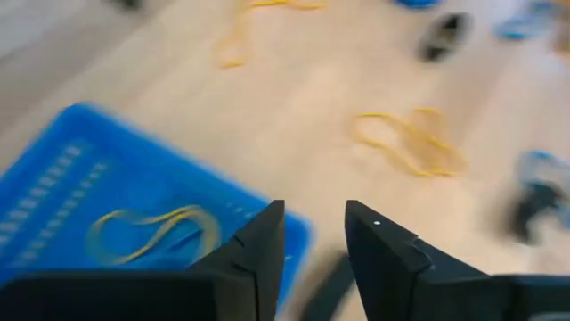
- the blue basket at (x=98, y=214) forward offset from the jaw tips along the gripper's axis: 7.4 cm
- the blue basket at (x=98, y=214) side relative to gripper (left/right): left
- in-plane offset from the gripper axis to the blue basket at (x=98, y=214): left by 13.9 cm and down by 4.3 cm
